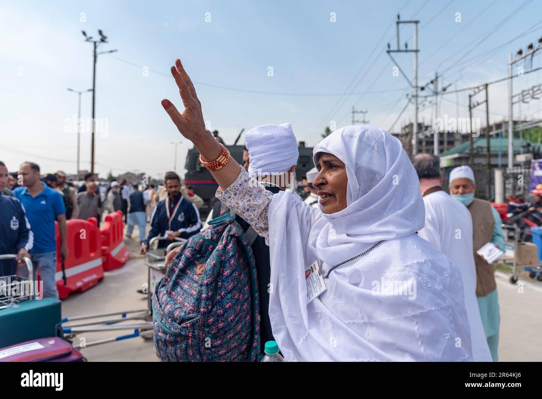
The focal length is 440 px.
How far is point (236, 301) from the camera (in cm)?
127.7
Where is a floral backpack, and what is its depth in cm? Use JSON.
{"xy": [209, 299], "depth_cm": 123.8}
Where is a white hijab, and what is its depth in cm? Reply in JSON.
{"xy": [359, 279], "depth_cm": 106.9}
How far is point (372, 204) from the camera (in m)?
1.105
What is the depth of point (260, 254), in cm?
138.9
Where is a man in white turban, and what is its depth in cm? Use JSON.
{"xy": [275, 180], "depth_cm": 155.5}
